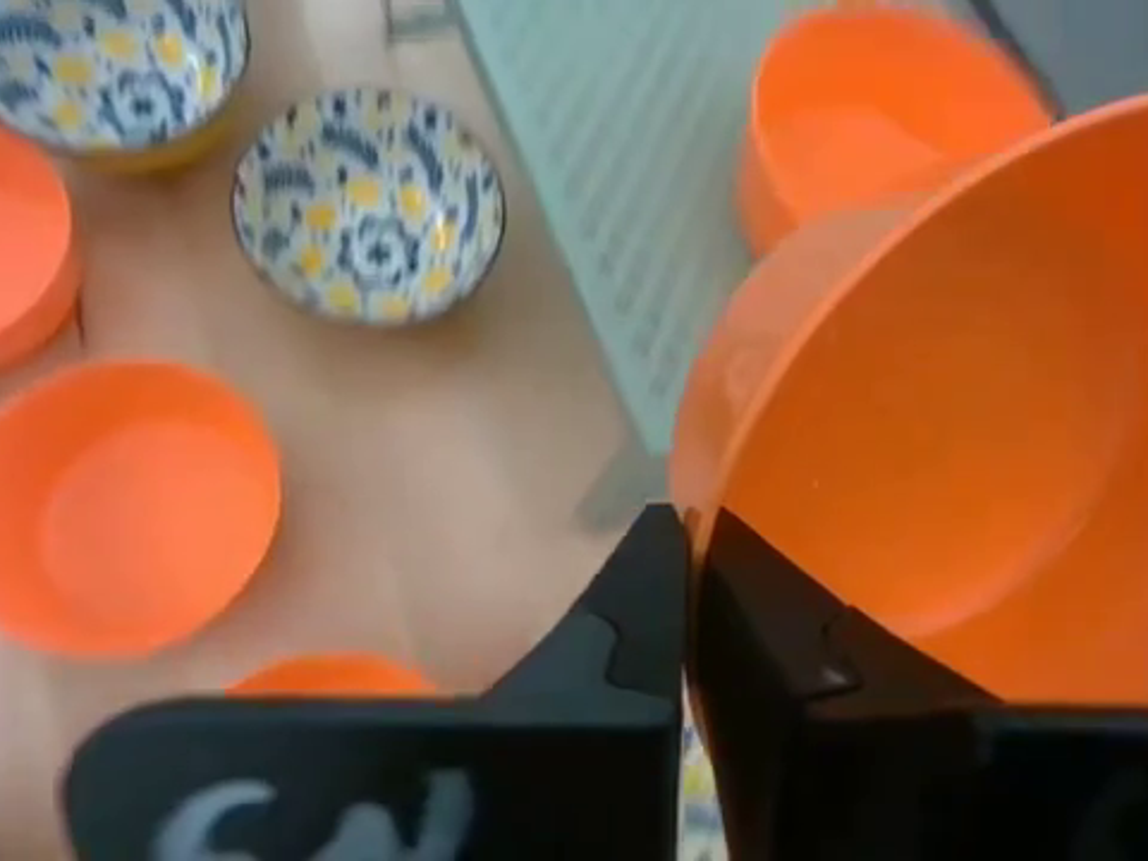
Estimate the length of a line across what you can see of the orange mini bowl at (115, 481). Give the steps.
True span ≈ 12.2 cm
Edges: (113, 362), (113, 656)
Span in the image = 656 - 362 = 294 px
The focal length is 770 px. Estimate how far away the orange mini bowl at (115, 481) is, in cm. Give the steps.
Depth = focal length * true span / span in the image = 770 * 12.2 / 294 = 32.0 cm
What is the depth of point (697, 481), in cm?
10.1
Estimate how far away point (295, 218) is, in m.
0.376
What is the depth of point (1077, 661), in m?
0.157
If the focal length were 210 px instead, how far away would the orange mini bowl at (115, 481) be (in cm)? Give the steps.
Depth = focal length * true span / span in the image = 210 * 12.2 / 294 = 8.7 cm
